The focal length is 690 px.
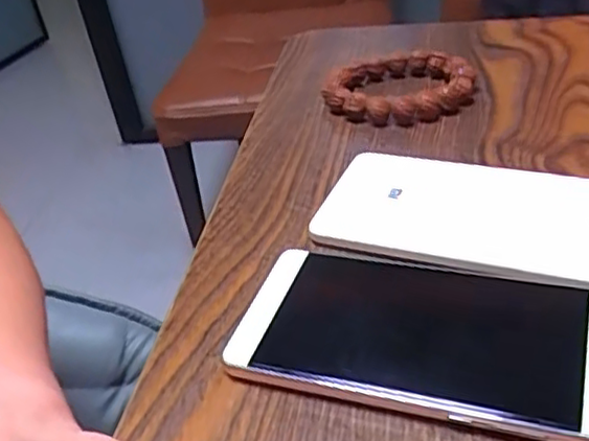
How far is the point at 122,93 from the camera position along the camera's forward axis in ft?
5.98

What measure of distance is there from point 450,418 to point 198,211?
107.0cm

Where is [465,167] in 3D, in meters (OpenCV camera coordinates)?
(0.088, -0.027, 0.355)

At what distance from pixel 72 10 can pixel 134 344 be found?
7.187 feet

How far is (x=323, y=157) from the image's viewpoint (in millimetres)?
388

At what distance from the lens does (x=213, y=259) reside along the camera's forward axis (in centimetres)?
32.7

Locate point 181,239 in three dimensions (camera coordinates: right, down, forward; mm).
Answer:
(-342, 59, 2113)

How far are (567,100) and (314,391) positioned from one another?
259 mm

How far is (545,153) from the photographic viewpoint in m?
0.37

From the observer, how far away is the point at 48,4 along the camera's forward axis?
2.55 meters

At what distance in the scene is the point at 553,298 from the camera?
27.3 centimetres

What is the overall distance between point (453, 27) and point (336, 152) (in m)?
0.20

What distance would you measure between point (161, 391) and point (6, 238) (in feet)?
0.51

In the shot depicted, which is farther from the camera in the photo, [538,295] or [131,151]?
[131,151]

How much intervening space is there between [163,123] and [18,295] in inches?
36.85

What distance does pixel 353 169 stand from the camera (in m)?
0.39

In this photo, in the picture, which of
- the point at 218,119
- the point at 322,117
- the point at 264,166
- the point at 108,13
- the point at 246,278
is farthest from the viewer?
the point at 108,13

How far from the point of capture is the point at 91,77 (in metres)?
2.40

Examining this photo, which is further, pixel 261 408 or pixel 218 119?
pixel 218 119

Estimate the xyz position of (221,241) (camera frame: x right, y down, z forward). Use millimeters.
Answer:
(-36, 10, 338)

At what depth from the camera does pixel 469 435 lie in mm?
233

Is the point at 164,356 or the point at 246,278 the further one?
the point at 246,278

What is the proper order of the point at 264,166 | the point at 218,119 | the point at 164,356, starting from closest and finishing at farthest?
the point at 164,356, the point at 264,166, the point at 218,119
